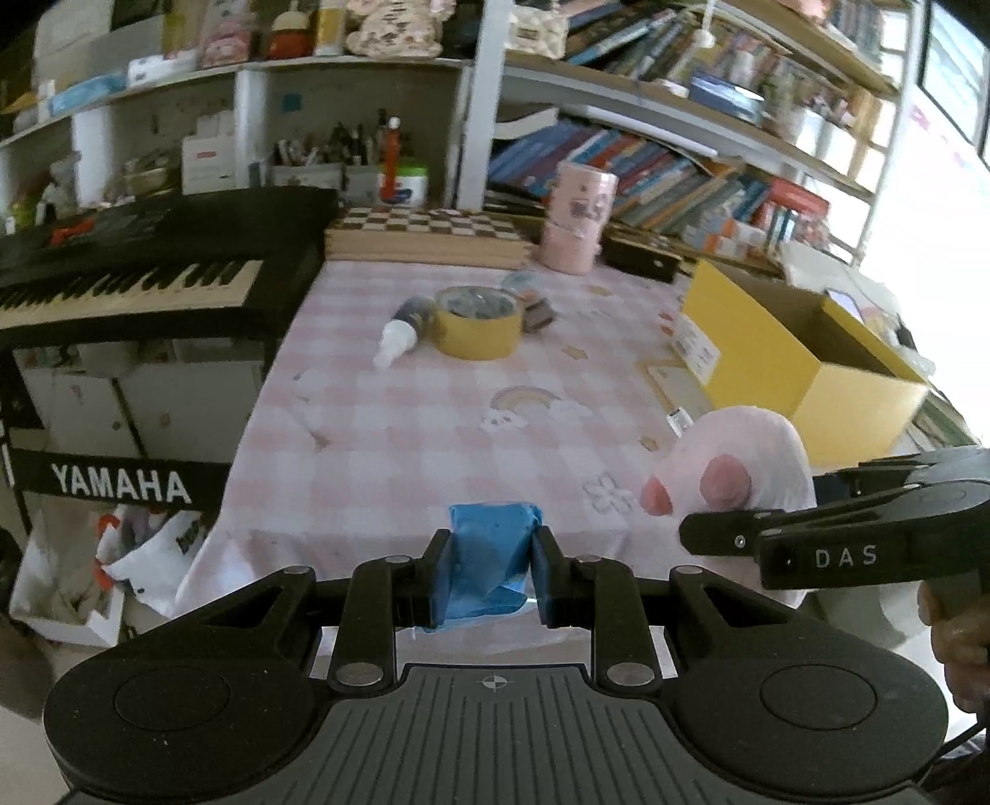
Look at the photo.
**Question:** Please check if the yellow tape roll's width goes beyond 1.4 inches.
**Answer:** yep

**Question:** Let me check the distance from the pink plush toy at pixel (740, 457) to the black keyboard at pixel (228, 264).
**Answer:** 24.1 inches

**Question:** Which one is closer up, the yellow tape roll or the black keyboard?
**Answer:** the yellow tape roll

